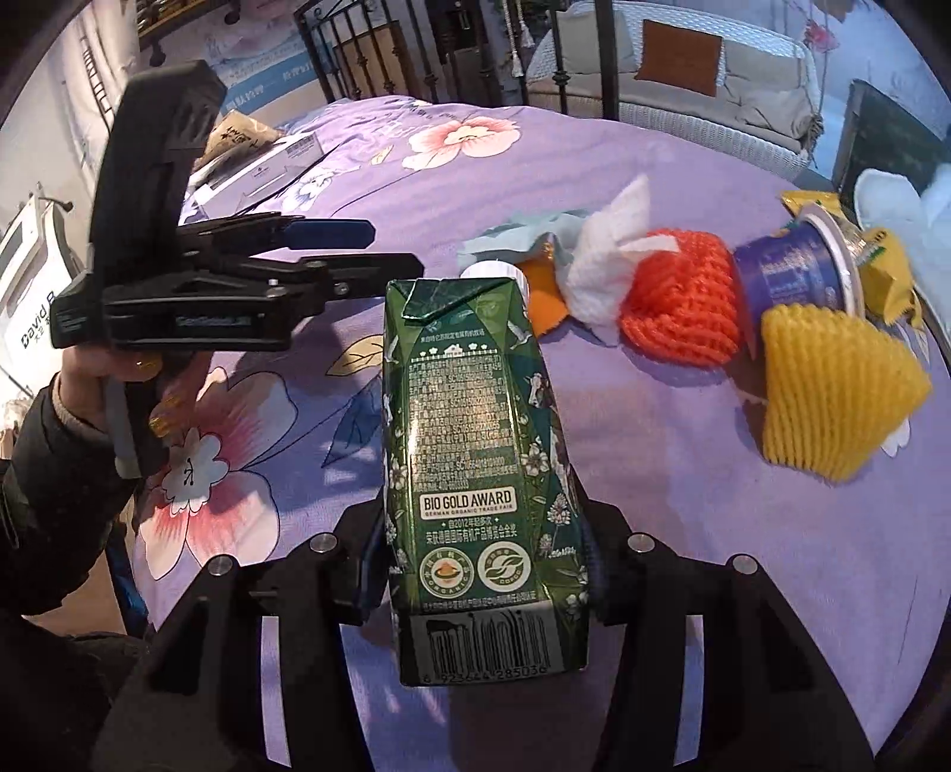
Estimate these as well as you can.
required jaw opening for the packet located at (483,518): 5 cm
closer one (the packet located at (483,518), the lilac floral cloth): the packet
